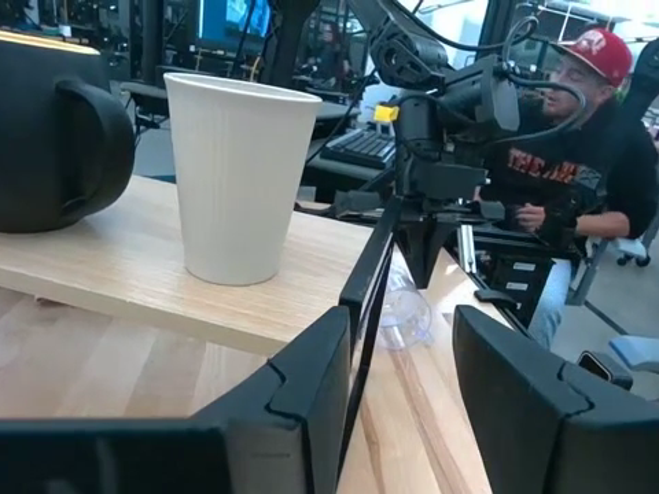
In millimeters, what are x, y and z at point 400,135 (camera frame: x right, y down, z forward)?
(76, -120, 473)

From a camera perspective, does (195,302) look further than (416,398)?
No

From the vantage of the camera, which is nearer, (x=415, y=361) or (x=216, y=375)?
(x=216, y=375)

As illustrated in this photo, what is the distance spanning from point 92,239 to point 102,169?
0.06m

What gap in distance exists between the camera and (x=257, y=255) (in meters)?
0.25

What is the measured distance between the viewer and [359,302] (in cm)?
19.1

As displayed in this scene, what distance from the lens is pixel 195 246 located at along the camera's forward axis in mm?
251

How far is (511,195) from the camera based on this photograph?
90.4 centimetres

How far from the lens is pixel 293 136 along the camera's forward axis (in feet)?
0.75

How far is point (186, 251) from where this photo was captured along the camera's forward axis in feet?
0.86

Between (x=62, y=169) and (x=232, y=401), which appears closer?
(x=232, y=401)

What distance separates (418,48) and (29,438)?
495mm

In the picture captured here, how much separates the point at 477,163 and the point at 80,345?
16.74 inches

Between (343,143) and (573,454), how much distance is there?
3.689 ft

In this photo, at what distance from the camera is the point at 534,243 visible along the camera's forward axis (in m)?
0.87

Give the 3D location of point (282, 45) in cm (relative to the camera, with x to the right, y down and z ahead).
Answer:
(-6.7, -28.8, 64.4)

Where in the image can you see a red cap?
(599, 55)

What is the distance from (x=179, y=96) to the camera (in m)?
0.21
